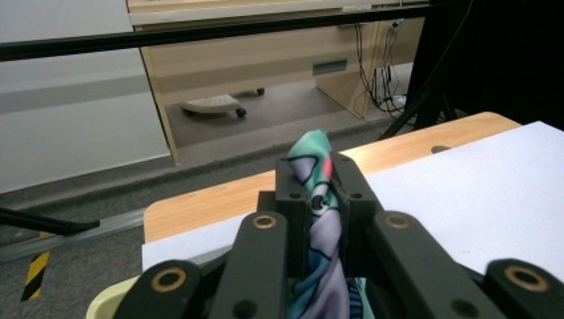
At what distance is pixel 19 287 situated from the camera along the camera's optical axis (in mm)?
951

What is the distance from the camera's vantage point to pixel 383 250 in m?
0.07

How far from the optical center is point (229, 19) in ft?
3.86

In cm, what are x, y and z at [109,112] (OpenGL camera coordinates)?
(-71.6, 19.6, -119.0)

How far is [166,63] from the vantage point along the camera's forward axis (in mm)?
1214

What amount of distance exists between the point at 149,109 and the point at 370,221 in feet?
4.40

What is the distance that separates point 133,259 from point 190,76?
78.7cm

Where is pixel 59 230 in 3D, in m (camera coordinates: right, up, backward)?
(-0.824, -0.263, -1.056)

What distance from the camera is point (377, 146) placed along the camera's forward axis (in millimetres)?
573

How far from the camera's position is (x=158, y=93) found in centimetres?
126.0

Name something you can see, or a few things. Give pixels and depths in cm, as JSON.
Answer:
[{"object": "cloth", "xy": [318, 219], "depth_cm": 8.6}]

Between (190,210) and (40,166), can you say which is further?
(40,166)

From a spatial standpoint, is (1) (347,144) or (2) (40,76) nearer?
(2) (40,76)

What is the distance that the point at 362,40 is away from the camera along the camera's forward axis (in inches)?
59.61

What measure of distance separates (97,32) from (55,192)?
749mm

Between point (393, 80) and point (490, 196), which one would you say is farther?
point (393, 80)

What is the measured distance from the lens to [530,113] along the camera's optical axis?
116.3 centimetres

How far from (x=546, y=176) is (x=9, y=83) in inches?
59.51
